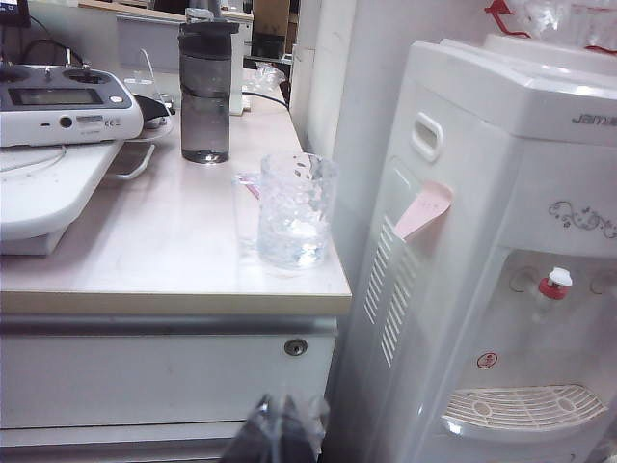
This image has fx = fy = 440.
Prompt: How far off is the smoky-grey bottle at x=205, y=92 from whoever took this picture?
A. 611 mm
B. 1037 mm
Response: A

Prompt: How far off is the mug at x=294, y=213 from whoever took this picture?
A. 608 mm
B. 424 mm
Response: B

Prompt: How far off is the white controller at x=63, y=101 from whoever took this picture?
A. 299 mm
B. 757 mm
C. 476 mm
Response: C

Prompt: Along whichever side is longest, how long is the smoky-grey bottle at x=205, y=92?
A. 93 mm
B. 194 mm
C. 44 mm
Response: B

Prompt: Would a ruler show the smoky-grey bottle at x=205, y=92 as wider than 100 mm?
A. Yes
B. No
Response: B

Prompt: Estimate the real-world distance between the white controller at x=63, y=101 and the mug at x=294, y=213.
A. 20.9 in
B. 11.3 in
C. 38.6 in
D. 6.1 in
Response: B

